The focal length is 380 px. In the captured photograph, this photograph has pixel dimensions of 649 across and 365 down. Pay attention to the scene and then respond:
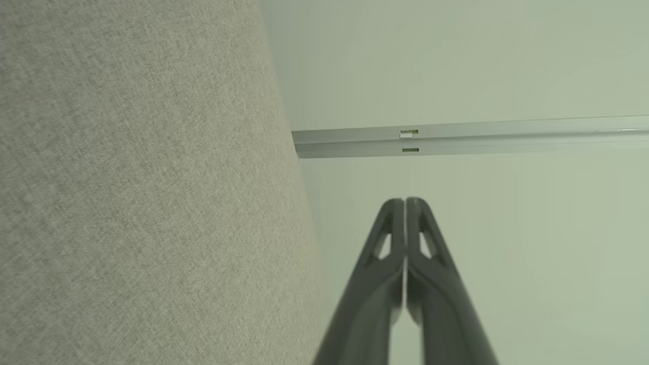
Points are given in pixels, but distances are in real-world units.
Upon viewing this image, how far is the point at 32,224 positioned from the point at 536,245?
0.806 meters

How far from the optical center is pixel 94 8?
0.577 ft

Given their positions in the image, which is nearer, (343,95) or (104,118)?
(104,118)

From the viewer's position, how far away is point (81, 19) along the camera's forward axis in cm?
17.0

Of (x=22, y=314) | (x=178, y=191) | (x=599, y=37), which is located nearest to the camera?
(x=22, y=314)

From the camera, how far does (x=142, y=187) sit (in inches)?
7.84

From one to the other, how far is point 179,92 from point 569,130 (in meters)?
0.615

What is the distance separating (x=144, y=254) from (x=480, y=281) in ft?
2.533

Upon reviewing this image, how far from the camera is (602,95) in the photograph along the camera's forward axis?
1.793 ft

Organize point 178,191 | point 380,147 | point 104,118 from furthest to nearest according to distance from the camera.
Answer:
1. point 380,147
2. point 178,191
3. point 104,118

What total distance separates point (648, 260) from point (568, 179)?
11.68 inches

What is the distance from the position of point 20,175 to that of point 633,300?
1051 mm

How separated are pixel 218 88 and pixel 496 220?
0.627 meters

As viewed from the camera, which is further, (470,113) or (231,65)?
(470,113)

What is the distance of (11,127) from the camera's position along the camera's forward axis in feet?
0.466

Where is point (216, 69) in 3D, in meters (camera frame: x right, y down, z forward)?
(-0.070, -0.075, 0.270)

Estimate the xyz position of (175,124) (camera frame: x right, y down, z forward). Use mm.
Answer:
(-79, -31, 225)

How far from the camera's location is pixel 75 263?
0.538ft

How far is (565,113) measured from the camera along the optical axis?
0.576 metres

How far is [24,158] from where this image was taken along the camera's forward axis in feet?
0.479

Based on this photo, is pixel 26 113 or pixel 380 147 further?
pixel 380 147

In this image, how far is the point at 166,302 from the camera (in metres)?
0.211

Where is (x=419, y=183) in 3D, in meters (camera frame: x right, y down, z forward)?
(0.184, 0.003, 0.715)
